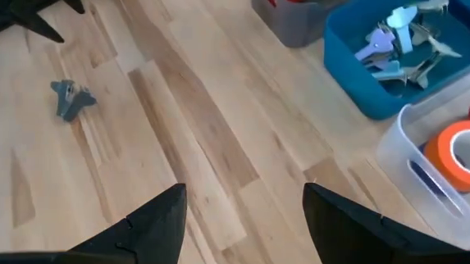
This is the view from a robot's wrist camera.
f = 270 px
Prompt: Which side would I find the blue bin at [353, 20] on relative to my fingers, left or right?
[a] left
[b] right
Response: b

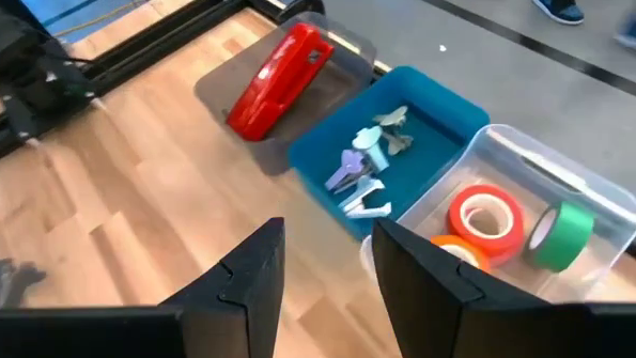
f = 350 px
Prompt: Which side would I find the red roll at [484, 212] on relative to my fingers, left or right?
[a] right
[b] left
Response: a

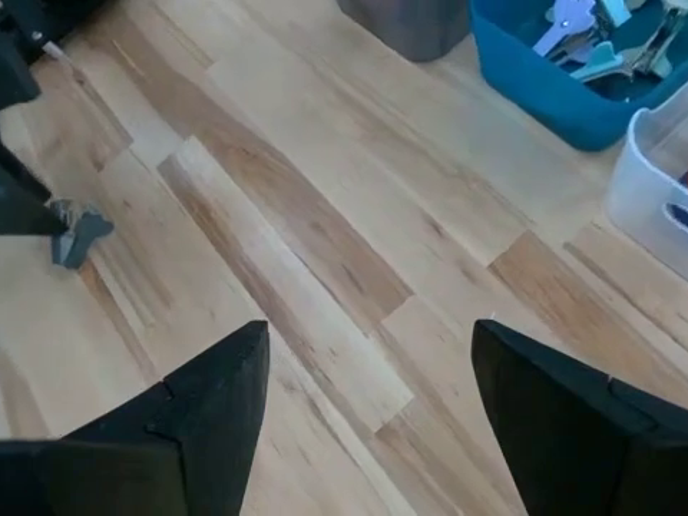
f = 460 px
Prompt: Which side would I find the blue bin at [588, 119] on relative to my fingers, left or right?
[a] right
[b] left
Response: a

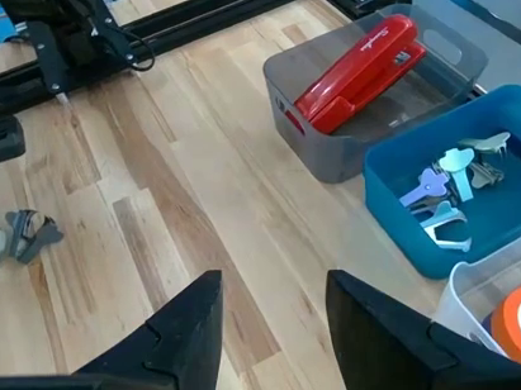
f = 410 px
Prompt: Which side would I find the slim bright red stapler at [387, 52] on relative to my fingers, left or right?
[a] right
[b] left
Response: a

